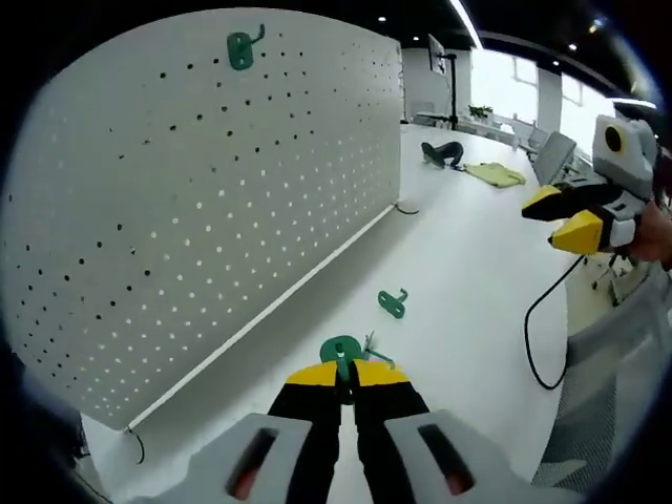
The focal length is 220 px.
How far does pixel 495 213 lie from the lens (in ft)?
1.46

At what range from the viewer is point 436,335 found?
0.805 ft

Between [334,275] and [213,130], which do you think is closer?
[213,130]

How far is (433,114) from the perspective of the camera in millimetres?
1522

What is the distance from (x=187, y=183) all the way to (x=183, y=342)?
0.18 m

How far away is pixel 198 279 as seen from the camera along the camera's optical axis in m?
0.19

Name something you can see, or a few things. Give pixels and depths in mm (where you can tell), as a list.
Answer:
- green hook [243,48]
- small hook [393,303]: 271 mm
- black cable [526,324]
- green plate [340,350]: 122 mm
- pegboard [210,189]: 173 mm
- wire hook [380,356]

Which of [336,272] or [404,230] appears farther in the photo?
[404,230]

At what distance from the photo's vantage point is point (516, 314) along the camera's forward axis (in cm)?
24.2

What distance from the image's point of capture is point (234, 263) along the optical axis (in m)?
0.23

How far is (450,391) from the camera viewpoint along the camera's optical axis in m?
0.19

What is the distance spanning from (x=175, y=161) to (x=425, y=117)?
6.611 ft

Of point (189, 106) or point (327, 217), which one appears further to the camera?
point (327, 217)

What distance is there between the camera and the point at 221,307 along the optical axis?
22.8 centimetres

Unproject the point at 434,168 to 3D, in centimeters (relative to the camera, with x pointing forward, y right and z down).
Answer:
(68.2, 32.0, -30.6)

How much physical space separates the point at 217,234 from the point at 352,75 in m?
0.28

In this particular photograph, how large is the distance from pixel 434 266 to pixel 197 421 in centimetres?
40.7

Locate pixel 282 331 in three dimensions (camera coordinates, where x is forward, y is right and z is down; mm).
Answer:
(272, -77, 97)
